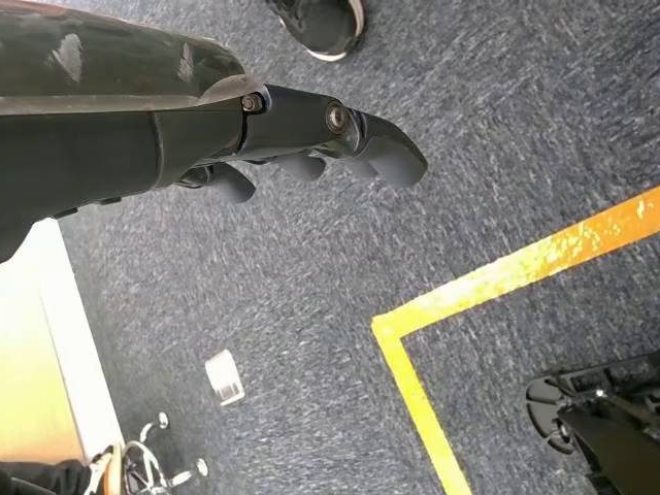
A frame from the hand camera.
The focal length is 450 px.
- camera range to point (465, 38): 62.5 cm.
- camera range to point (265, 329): 99.5 cm.
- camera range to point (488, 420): 67.9 cm.
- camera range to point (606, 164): 54.2 cm.
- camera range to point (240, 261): 102.2 cm.
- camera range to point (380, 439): 82.0 cm.
